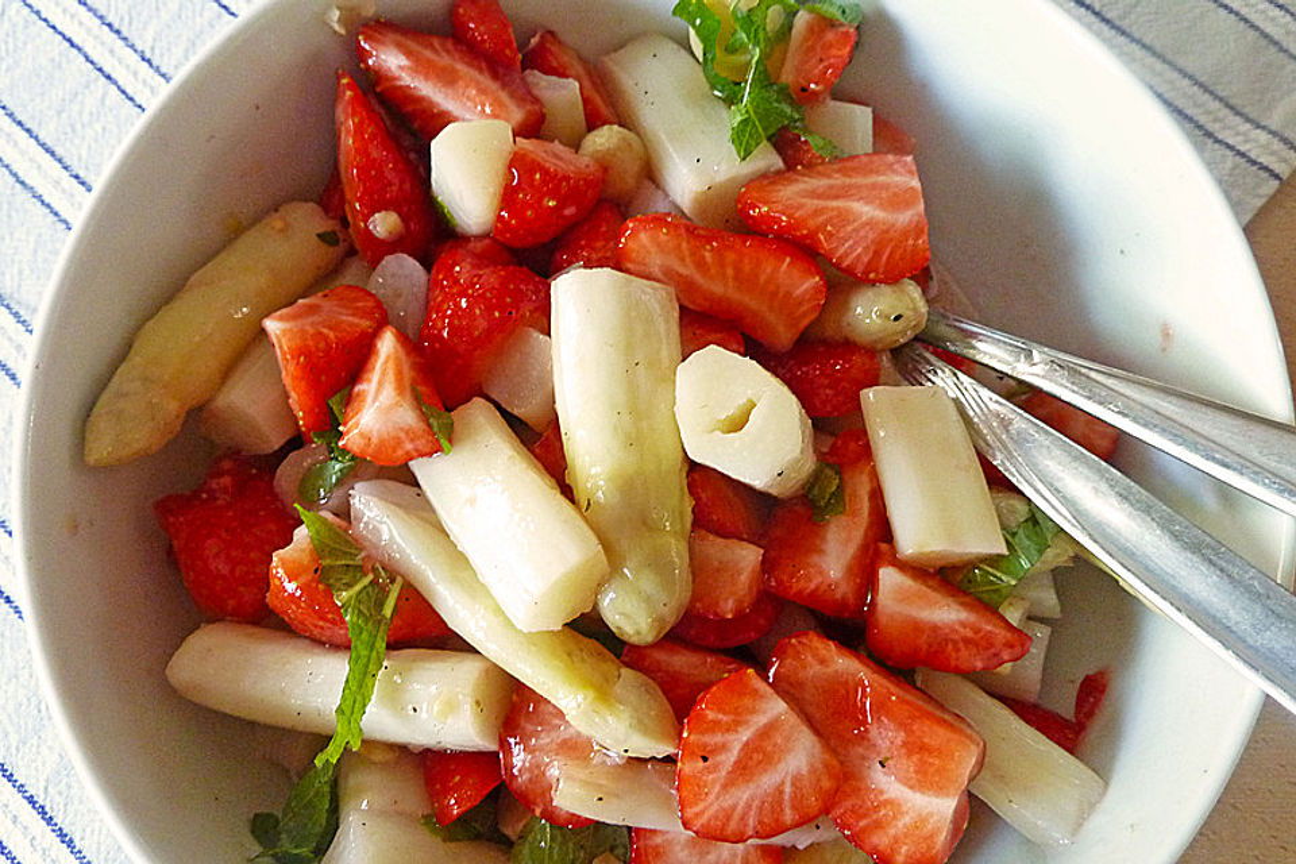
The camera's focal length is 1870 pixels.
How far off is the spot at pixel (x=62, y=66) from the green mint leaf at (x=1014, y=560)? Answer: The green mint leaf at (x=1014, y=560) and the spot at pixel (x=62, y=66) sit about 8.0 in from each other.
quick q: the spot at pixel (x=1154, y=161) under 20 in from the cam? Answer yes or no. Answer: yes
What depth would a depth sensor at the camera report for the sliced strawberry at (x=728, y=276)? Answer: The sliced strawberry at (x=728, y=276) lies at roughly 11.9 in from the camera.
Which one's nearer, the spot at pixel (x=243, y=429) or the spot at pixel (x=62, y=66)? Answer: For the spot at pixel (x=243, y=429) versus the spot at pixel (x=62, y=66), closer to the camera is the spot at pixel (x=243, y=429).
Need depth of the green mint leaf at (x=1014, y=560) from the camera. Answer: The camera sees the green mint leaf at (x=1014, y=560) at a depth of 11.9 in.
